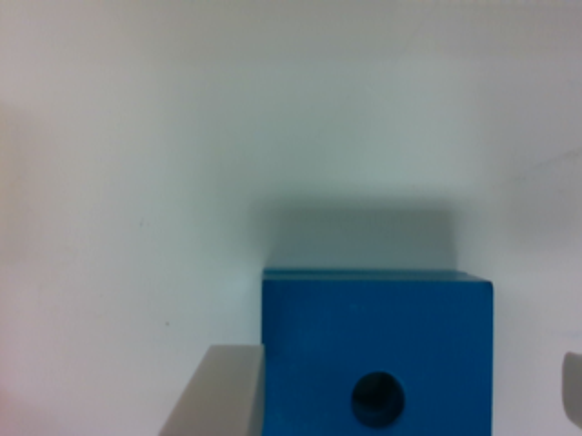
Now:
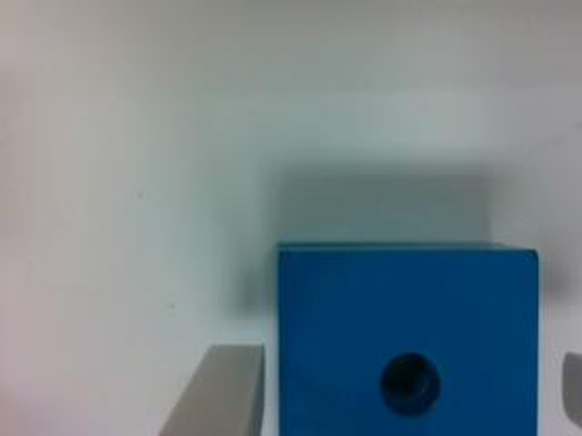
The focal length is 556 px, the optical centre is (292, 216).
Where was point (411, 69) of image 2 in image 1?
[386, 115]
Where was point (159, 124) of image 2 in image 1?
[159, 160]
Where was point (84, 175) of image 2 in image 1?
[91, 205]
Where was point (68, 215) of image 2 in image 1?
[76, 240]
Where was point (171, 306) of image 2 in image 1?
[167, 323]
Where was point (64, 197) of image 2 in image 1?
[73, 224]
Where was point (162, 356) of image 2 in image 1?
[158, 369]
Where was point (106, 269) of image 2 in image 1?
[109, 289]
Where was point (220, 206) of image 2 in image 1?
[213, 234]
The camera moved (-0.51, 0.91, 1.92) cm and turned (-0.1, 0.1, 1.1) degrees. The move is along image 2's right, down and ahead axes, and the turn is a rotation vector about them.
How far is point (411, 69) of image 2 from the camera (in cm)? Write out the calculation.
Match in image 1: (386, 115)
Lens distortion: small
With the camera's turn undone = (386, 115) rotated by (0.1, -0.1, -1.1) degrees = (383, 112)
Shift in y = 112 - 69 = 43 px
Pixels from centre = 112 - 216 = -104 px
Depth = (focal length * move down - pixels from centre * move ahead) / shift = (556 * 0.91 - (-104) * 1.92) / 43 = (505.96 - (-199.68)) / 43 = 705.64 / 43 = 16.4 cm
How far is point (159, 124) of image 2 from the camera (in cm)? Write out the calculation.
Match in image 1: (159, 160)
Lens distortion: small
With the camera's turn undone = (159, 160) rotated by (0.1, -0.1, -1.1) degrees = (157, 162)
Shift in y = 162 - 124 = 38 px
Pixels from centre = 162 - 216 = -54 px
Depth = (focal length * move down - pixels from centre * move ahead) / shift = (556 * 0.91 - (-54) * 1.92) / 38 = (505.96 - (-103.68)) / 38 = 609.64 / 38 = 16.0 cm
